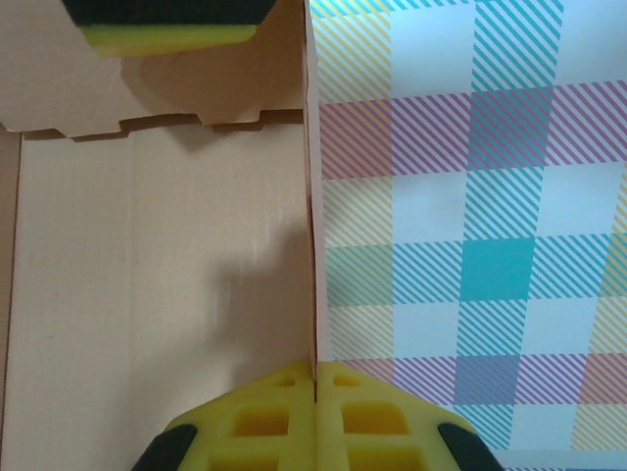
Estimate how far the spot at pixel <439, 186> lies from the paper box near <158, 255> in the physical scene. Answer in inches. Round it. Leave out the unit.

16

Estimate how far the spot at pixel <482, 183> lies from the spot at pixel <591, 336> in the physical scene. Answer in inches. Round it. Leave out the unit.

11

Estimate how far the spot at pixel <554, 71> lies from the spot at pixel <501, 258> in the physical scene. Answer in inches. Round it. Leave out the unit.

9

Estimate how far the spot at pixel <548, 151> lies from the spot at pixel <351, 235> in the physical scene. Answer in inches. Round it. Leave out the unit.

10

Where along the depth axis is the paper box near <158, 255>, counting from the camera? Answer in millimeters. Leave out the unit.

121

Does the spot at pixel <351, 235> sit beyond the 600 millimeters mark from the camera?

nope

